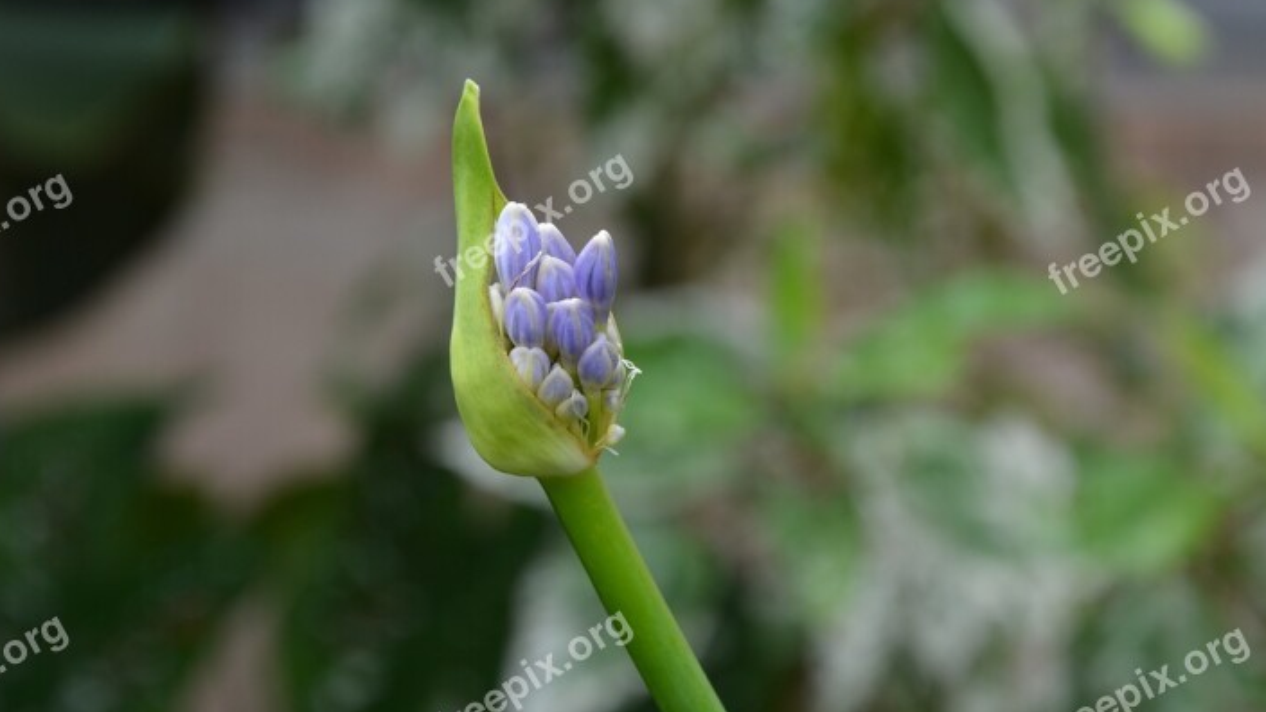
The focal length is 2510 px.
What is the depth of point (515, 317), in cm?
40.2
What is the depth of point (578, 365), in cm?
40.2
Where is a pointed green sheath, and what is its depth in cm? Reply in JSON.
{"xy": [477, 333], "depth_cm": 40.7}
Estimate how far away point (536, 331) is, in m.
0.40
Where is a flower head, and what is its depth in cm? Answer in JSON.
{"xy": [531, 326], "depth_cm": 40.1}
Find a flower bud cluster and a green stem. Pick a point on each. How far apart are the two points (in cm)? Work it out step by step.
Flower bud cluster: pixel (561, 320), depth ≈ 39.7 cm
Green stem: pixel (646, 619), depth ≈ 38.9 cm
Offset in the image plane ≈ 4.8 cm
Depth offset = 39.7 − 38.9 = 0.8 cm
Distance = √(offset in the image plane² + depth offset²) = √(4.8² + 0.8²) = 4.9 cm
